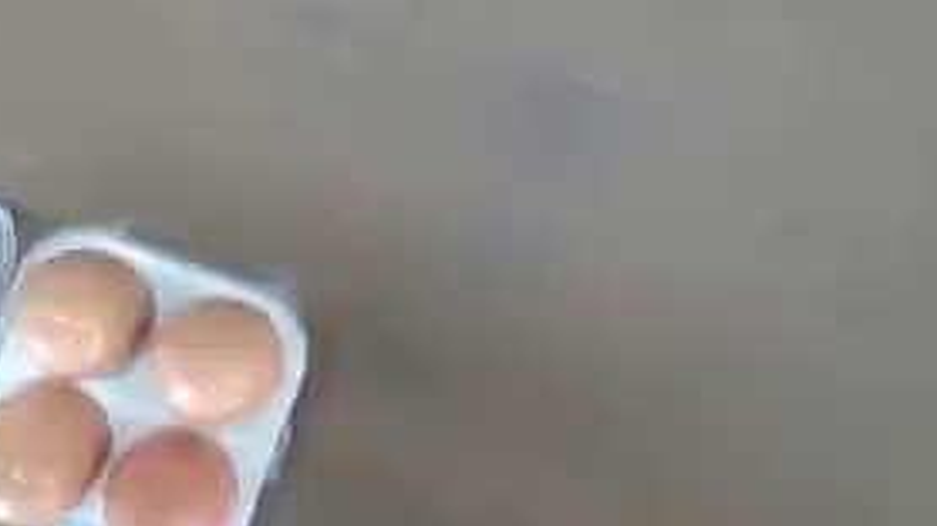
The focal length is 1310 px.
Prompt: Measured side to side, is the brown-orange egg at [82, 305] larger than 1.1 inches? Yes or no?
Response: yes

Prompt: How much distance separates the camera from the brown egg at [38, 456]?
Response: 16.6 inches

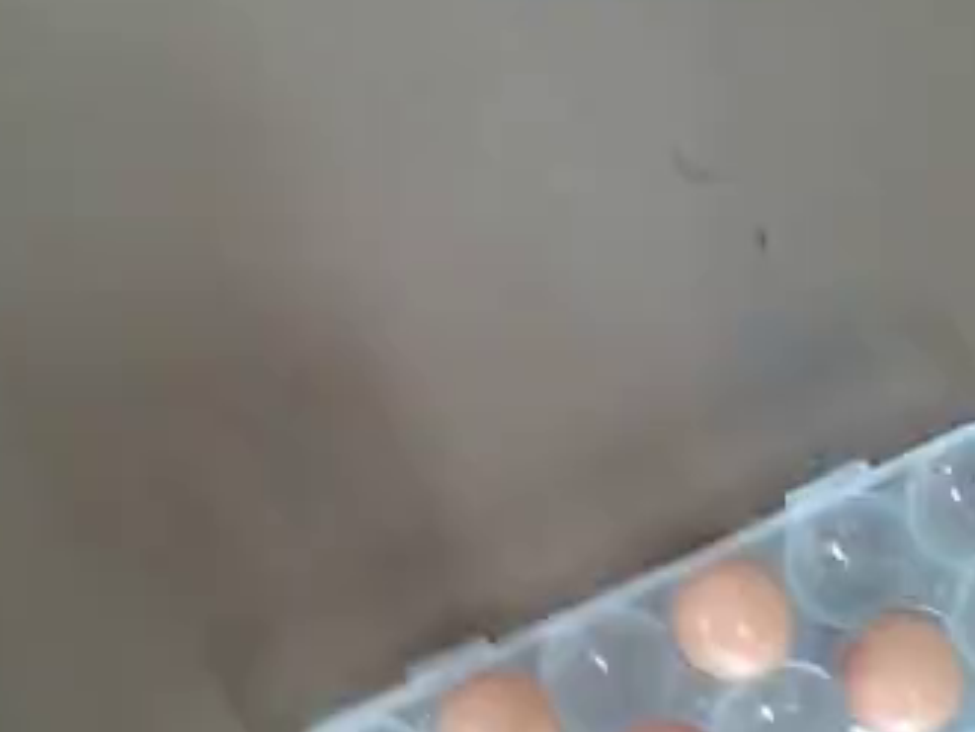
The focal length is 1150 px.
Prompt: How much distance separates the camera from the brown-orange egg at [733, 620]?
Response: 15.1 inches

